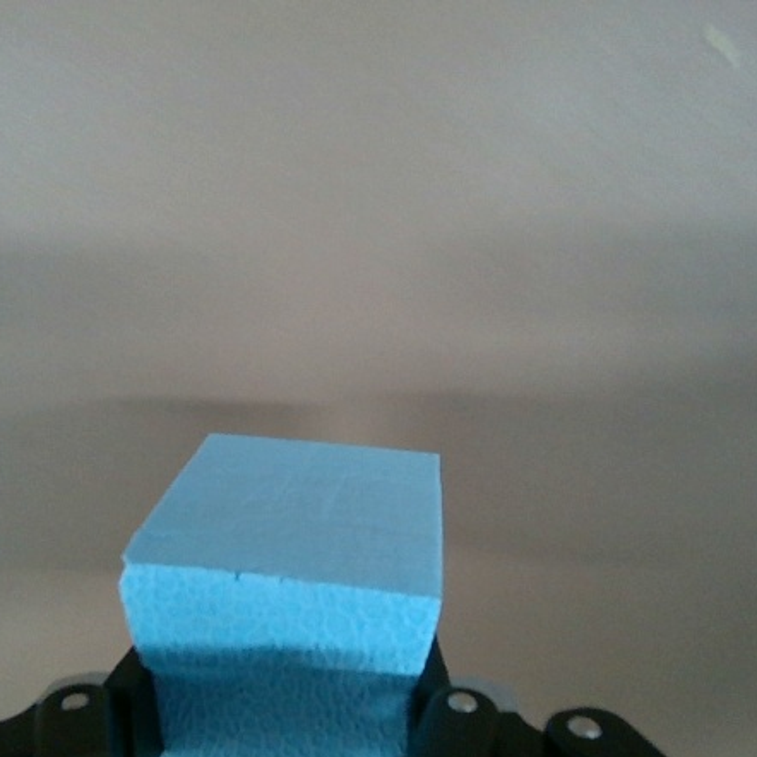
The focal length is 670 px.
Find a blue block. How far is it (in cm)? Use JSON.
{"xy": [281, 586], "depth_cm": 12.0}
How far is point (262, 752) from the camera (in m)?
0.134
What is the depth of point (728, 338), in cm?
22.4
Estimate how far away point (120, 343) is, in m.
0.231
